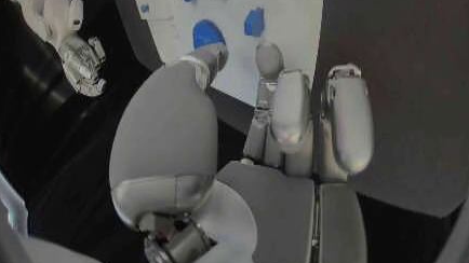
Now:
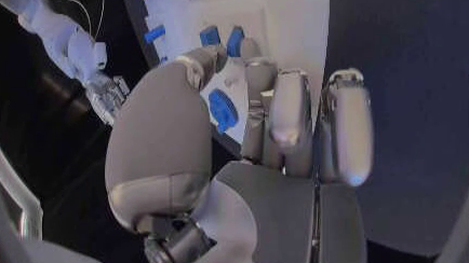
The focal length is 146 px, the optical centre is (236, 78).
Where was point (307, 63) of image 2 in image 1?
out of view
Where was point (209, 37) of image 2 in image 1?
out of view
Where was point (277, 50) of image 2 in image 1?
out of view
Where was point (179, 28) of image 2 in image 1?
out of view
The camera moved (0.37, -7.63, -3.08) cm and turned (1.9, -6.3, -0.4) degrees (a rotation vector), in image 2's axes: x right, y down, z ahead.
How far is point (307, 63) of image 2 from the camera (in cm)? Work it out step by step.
Same point in image 1: out of view, so can't triangulate
Estimated depth ≈ 11.1 cm
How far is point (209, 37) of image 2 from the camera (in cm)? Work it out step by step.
Same point in image 1: out of view, so can't triangulate
Estimated depth ≈ 14.8 cm
